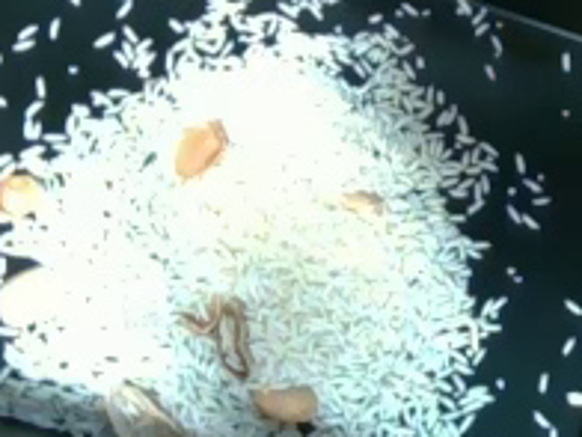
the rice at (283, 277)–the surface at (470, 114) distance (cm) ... 8
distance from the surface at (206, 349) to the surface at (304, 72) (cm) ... 9
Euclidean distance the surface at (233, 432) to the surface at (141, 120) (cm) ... 10
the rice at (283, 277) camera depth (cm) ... 29
